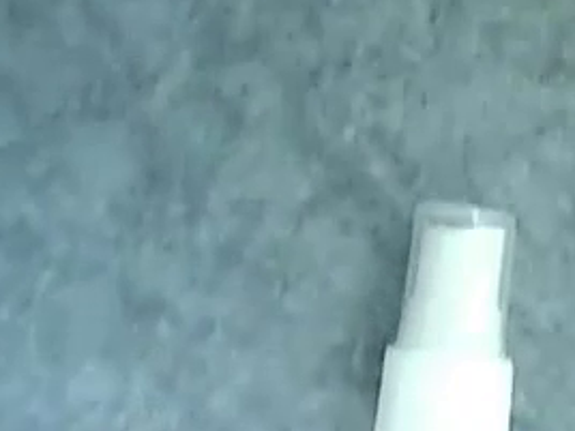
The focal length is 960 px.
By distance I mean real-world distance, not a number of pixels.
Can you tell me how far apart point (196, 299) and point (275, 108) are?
3.8 cm

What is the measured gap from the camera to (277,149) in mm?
179

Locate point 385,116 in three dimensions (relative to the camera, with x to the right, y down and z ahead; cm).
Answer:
(1.8, -1.8, 17.8)

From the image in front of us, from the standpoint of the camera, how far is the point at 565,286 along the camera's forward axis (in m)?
0.17

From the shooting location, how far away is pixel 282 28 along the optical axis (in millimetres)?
180

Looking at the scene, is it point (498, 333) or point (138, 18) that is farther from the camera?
point (138, 18)

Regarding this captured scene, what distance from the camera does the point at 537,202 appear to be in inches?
6.95

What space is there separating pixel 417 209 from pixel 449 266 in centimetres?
1.9

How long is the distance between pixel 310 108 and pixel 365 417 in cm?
5.7

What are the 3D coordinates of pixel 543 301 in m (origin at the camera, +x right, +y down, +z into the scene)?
(0.048, 0.016, 0.175)

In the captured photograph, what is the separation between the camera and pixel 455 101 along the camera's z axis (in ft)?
0.58

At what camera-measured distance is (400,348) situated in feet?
0.54

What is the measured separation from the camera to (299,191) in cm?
17.8

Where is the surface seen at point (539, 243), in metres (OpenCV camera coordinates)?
(0.047, 0.005, 0.176)

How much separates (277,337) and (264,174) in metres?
0.03

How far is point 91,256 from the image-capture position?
0.18 m

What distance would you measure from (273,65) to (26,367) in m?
0.07

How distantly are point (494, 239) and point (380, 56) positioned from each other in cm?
4.1

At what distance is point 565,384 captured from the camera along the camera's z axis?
174 mm
